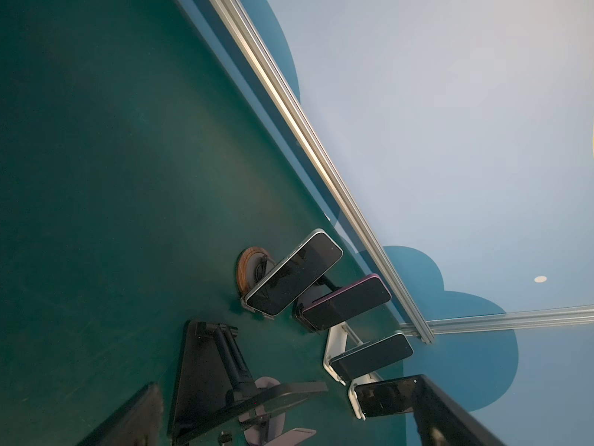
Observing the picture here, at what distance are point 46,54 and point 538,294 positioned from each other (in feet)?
3.428

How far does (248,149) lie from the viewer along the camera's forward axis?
0.448 metres

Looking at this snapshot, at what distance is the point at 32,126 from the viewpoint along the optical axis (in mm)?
215

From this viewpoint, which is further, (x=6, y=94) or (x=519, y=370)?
(x=519, y=370)

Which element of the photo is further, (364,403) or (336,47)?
(364,403)

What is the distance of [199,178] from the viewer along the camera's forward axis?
34.6cm

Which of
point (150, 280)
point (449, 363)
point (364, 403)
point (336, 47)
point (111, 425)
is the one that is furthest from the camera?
point (449, 363)

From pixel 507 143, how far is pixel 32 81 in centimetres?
65.6

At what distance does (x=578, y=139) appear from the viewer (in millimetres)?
436

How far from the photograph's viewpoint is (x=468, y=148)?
18.87 inches

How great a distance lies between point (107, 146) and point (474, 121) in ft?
1.791

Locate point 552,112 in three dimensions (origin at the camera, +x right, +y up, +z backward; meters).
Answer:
(0.404, 0.164, -0.418)

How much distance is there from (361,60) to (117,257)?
436mm

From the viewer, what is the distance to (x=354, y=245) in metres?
0.665

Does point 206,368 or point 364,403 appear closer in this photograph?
point 206,368

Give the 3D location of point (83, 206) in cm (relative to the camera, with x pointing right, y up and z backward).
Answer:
(-20.1, 1.4, -22.8)

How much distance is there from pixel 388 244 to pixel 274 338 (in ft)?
1.389

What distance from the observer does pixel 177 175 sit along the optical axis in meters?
0.320

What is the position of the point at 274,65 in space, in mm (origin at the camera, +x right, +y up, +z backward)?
(-39, 242, -425)

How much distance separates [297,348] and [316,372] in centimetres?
6.5

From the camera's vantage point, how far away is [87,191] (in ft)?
0.769

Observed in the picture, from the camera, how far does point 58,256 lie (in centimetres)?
20.4

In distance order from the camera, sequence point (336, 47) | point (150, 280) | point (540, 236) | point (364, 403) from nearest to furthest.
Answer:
1. point (150, 280)
2. point (336, 47)
3. point (364, 403)
4. point (540, 236)
